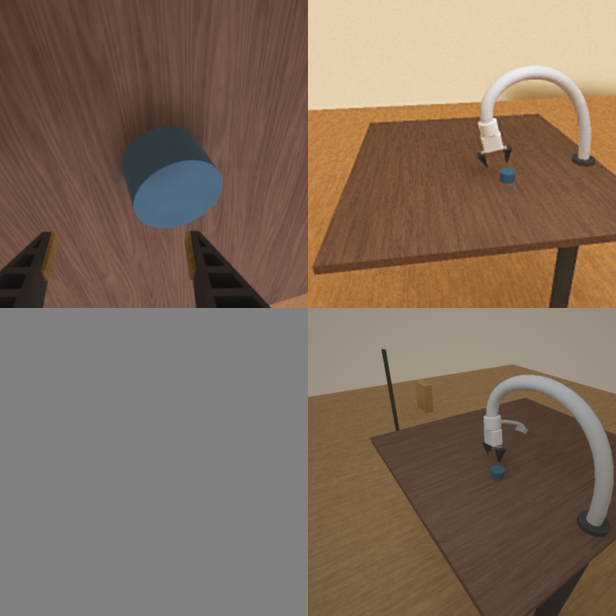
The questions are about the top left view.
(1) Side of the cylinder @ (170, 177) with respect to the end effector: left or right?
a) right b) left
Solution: a
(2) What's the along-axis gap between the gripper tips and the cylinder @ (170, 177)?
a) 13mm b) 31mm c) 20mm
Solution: b
